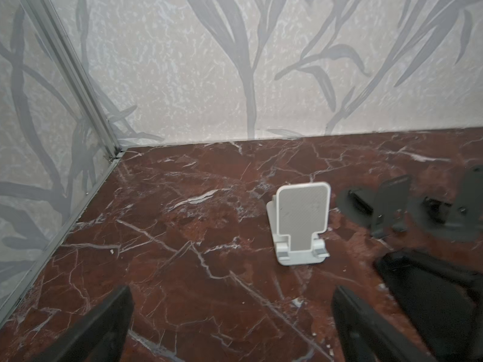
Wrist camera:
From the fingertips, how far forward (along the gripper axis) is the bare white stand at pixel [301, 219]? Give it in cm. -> 15.2 cm
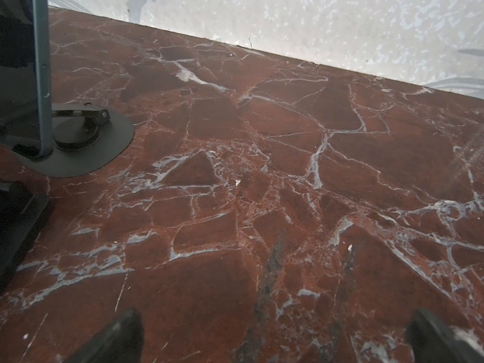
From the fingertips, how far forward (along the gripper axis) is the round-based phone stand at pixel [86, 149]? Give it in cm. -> 14.9 cm
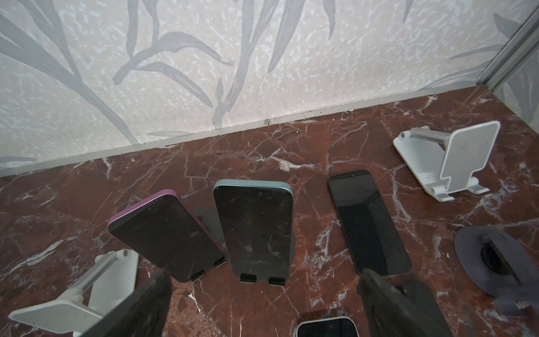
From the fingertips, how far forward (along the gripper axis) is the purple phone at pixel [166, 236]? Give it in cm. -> 10.0 cm
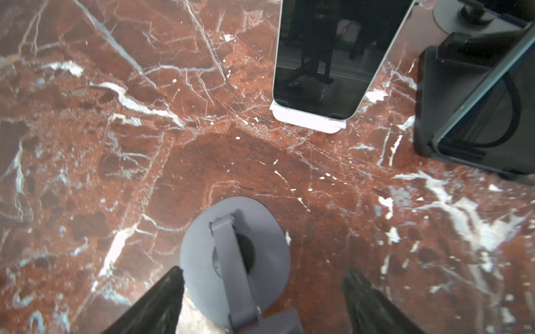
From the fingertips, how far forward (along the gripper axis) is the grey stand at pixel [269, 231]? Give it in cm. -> 5.3 cm
